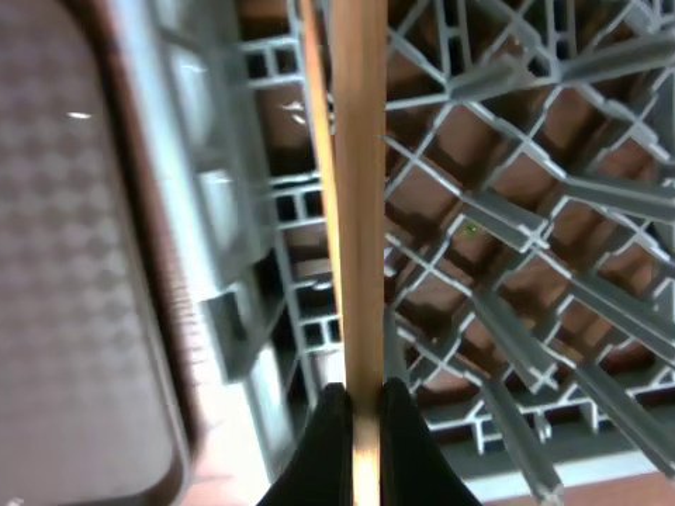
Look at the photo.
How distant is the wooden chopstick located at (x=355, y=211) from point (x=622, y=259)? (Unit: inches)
8.8 inches
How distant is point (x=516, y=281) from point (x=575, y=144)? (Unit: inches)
3.1 inches
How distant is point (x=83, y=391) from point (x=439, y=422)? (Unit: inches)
7.9 inches
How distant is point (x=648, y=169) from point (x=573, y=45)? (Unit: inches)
3.2 inches
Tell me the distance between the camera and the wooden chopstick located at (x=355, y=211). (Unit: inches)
3.1 inches
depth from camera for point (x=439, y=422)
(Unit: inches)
10.0 inches
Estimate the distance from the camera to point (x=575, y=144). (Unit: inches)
8.8 inches
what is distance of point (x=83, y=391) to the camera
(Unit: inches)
10.5 inches
